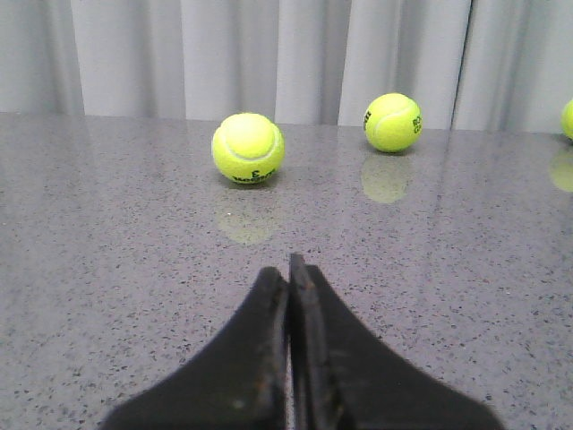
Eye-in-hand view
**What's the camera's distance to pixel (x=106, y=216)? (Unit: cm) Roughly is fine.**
34

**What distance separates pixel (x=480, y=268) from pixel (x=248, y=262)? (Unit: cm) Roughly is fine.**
15

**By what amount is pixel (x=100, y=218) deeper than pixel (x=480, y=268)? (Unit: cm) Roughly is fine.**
5

